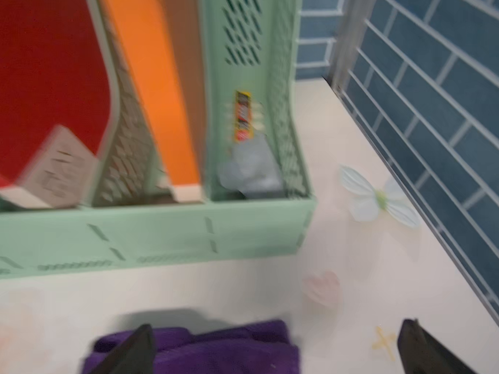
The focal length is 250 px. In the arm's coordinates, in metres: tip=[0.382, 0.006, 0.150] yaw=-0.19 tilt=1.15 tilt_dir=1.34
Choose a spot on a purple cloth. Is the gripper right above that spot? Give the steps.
Purple cloth: at (219, 362)
Spot straight below the gripper: (258, 367)
Offset right in the picture ≈ -0.030 m
Offset up in the picture ≈ 0.002 m
Picture right, in the arm's axes = (cos(yaw), sin(yaw)) = (cos(-0.19), sin(-0.19)) = (0.982, -0.189)
Picture up, in the arm's axes = (-sin(yaw), cos(yaw)) = (0.189, 0.982)
Move = offset right * picture right + offset up * picture up = -0.030 * (0.982, -0.189) + 0.002 * (0.189, 0.982) = (-0.029, 0.008) m
Target = tip + move = (0.382, 0.006) + (-0.029, 0.008) = (0.353, 0.014) m
Distance to move = sqrt((-0.029)^2 + 0.008^2) = 0.030 m
Lined up (within 0.02 m)? 0.030 >= 0.02, so no
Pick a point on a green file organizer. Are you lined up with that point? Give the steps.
Green file organizer: at (143, 237)
Spot straight below the gripper: (258, 367)
Offset right in the picture ≈ -0.097 m
Offset up in the picture ≈ 0.076 m
Picture right, in the arm's axes = (cos(yaw), sin(yaw)) = (cos(-0.19), sin(-0.19)) = (0.982, -0.189)
Picture up, in the arm's axes = (-sin(yaw), cos(yaw)) = (0.189, 0.982)
Move = offset right * picture right + offset up * picture up = -0.097 * (0.982, -0.189) + 0.076 * (0.189, 0.982) = (-0.081, 0.093) m
Target = tip + move = (0.382, 0.006) + (-0.081, 0.093) = (0.301, 0.099) m
Distance to move = sqrt((-0.081)^2 + 0.093^2) = 0.123 m
Lined up (within 0.02 m)? 0.123 >= 0.02, so no
